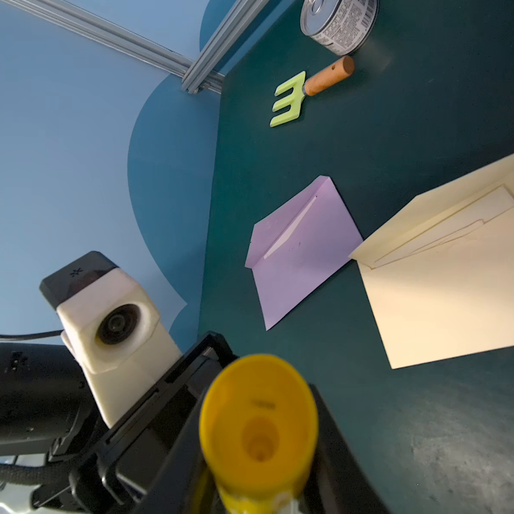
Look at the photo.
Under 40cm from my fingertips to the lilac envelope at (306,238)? yes
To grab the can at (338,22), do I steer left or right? Confirmed: right.
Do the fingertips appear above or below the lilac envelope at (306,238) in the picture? The fingertips appear below the lilac envelope at (306,238) in the picture.
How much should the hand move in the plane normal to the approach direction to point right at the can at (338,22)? Go 3.8in right and 6.0in up.
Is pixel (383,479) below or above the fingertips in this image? In the image, pixel (383,479) is below the fingertips.
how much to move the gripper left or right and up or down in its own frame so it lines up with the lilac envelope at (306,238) Go 2.9in right and 3.7in down.
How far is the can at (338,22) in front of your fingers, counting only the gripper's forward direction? 14.0in or so.
